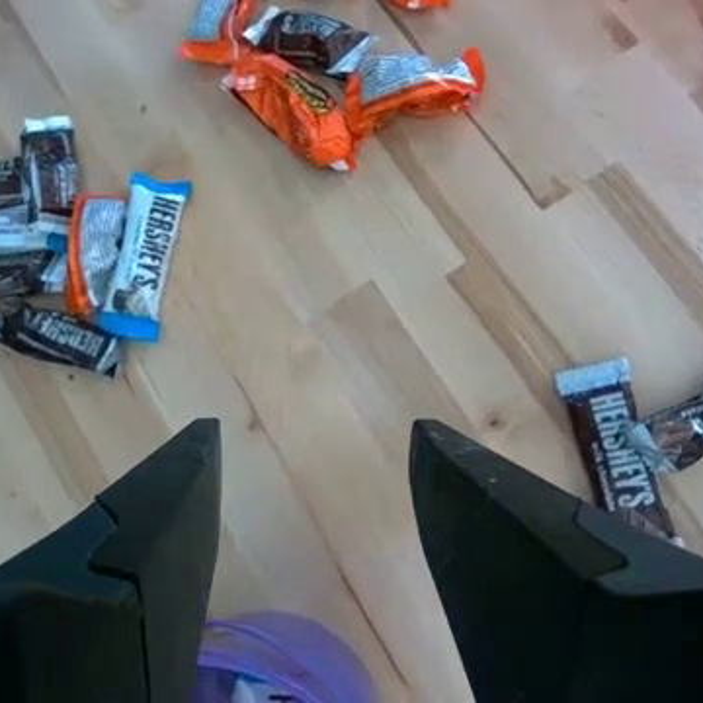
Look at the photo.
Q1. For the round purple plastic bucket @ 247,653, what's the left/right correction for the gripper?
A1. About 2.0 cm to the left, I think.

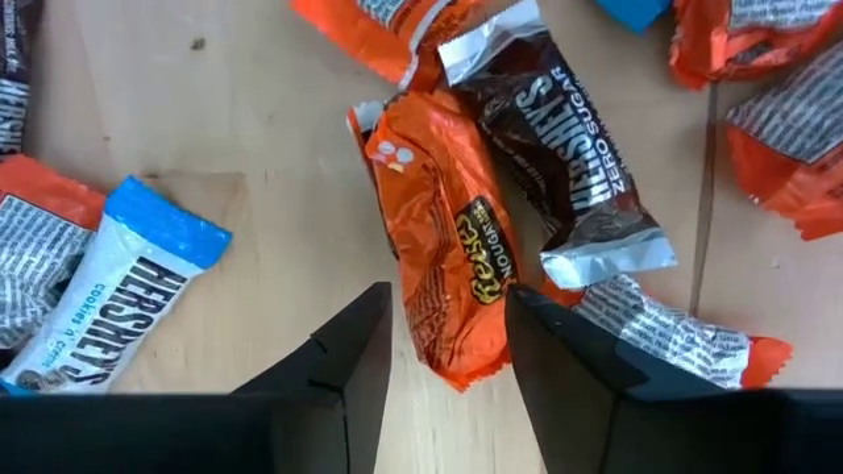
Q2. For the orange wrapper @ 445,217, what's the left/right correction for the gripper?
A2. About 0.4 cm to the left, I think.

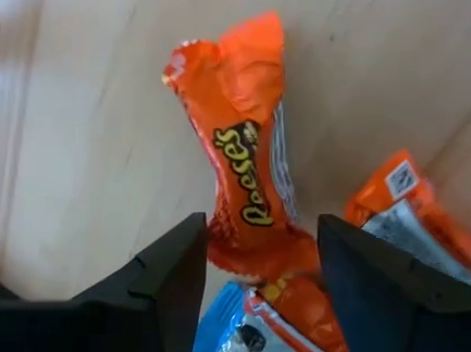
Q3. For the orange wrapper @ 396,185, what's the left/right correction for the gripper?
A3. About 3.5 cm to the right, I think.

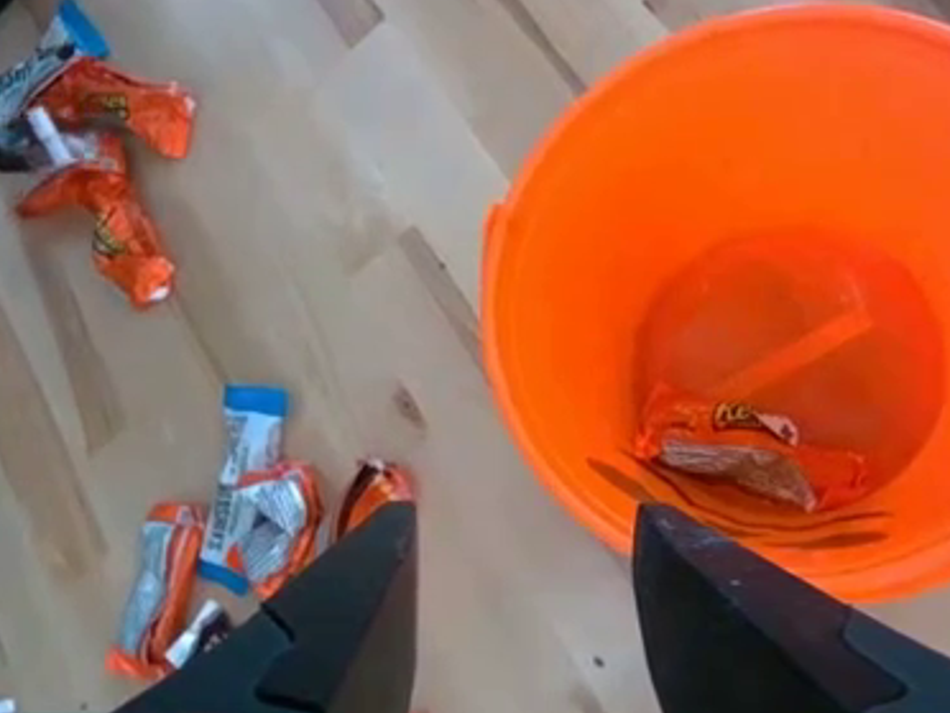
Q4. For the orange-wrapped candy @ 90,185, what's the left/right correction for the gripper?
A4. About 20.5 cm to the left, I think.

